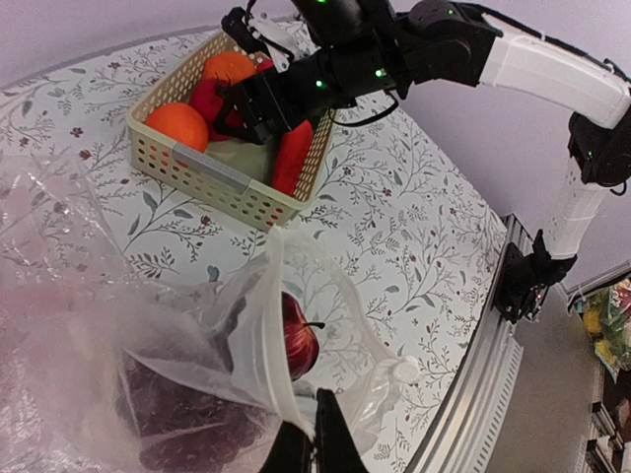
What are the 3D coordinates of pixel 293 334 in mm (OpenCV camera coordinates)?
(-13, 67, 214)

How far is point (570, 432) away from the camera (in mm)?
477

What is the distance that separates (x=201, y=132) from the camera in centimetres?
33.3

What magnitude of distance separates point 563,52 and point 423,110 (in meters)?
0.52

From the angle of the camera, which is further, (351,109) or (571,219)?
(351,109)

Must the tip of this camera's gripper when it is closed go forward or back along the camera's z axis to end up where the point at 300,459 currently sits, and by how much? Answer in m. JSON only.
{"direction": "back", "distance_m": 0.034}

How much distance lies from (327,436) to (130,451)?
259 millimetres

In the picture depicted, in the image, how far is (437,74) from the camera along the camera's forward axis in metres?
0.24

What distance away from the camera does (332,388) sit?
0.33 metres

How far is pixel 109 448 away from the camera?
210 mm

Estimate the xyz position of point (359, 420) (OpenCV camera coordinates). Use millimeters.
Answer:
(51, 205, 325)

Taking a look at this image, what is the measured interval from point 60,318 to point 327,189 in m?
0.37

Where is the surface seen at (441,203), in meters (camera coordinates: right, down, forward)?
(0.238, -0.053, 0.590)

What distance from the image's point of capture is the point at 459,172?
686mm

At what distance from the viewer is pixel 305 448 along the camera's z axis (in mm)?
65

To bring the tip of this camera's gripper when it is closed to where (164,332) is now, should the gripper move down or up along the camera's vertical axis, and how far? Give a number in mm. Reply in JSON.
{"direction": "down", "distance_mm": 41}

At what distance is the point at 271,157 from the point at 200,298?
0.22 meters

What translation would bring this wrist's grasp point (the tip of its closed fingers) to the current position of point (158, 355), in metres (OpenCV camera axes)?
(-0.139, 0.059, 0.173)

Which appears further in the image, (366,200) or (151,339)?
(366,200)

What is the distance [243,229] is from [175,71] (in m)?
0.20

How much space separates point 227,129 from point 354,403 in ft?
1.08

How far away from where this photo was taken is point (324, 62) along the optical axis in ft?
0.92

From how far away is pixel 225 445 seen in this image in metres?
0.25

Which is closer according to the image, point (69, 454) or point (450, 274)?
point (69, 454)

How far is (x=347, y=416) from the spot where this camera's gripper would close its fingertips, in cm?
27.3

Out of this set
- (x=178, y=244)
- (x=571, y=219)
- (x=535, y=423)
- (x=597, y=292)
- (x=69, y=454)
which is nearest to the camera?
(x=69, y=454)

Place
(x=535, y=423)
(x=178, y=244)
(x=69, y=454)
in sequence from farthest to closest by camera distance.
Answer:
(x=535, y=423)
(x=178, y=244)
(x=69, y=454)
